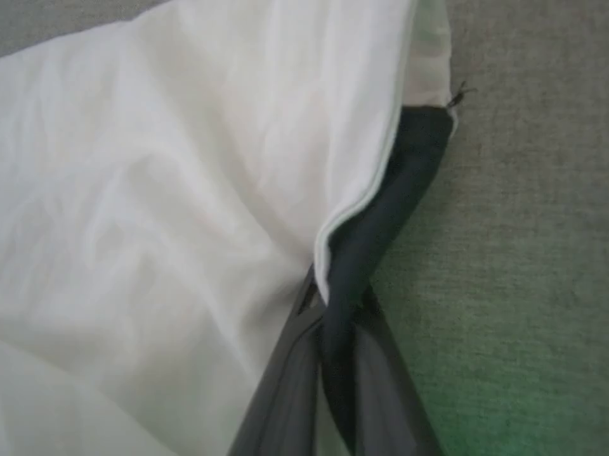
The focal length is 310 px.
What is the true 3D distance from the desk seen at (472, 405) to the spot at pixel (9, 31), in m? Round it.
0.27m
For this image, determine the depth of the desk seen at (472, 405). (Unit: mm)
80mm
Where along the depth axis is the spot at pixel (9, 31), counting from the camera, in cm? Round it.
17cm
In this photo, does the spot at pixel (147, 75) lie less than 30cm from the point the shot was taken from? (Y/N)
Y
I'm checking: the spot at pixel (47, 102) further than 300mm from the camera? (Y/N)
N
